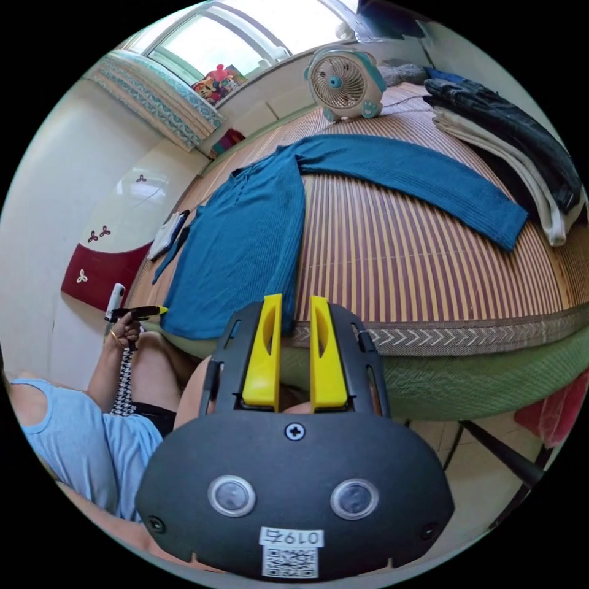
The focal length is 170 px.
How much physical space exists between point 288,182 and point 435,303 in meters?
0.410

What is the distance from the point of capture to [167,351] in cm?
59.0

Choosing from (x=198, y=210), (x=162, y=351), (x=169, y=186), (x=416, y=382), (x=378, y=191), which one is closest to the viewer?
(x=416, y=382)

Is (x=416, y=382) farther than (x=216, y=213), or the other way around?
(x=216, y=213)

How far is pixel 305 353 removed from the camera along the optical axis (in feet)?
0.784

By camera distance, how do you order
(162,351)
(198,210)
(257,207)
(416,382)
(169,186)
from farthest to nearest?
1. (169,186)
2. (198,210)
3. (162,351)
4. (257,207)
5. (416,382)

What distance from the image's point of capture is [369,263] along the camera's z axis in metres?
0.223

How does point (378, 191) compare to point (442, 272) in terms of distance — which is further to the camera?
point (378, 191)

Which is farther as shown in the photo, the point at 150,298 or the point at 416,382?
the point at 150,298

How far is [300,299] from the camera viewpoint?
0.872ft

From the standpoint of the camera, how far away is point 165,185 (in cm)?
117.7

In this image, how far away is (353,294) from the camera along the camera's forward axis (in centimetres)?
22.1

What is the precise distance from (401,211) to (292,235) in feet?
0.634

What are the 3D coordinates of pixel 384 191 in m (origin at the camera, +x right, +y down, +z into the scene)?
(0.154, -0.193, 0.247)

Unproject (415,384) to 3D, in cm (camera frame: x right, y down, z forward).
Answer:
(14.2, 10.2, 16.5)

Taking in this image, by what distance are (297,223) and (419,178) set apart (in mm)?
246

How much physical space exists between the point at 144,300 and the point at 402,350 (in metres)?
1.350

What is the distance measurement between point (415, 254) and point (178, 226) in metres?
1.329

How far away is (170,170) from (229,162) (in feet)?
2.789

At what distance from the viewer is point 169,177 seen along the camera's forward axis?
119.6cm

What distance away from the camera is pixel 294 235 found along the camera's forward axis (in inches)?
11.93

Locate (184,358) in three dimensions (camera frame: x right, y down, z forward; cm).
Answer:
(-50.2, 25.8, 64.1)

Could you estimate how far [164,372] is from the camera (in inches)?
21.16
